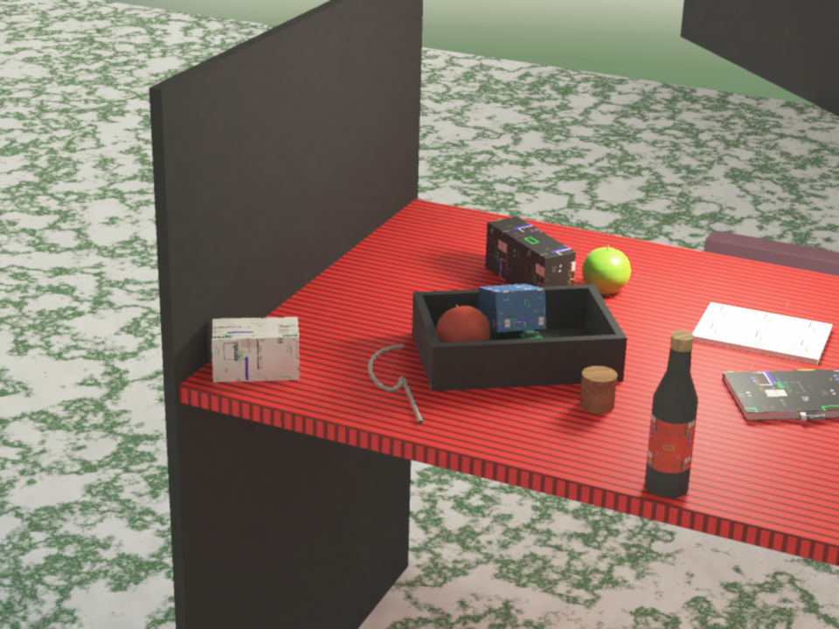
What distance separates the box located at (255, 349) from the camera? 2.40 m
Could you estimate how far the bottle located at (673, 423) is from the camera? 2.10 m
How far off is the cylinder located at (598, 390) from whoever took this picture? 2.34 m
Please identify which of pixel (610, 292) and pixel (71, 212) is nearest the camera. Pixel (610, 292)
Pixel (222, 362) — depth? 2.41 m
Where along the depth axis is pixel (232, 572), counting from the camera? 2.71 m
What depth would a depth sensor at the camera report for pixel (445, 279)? 2.79 m
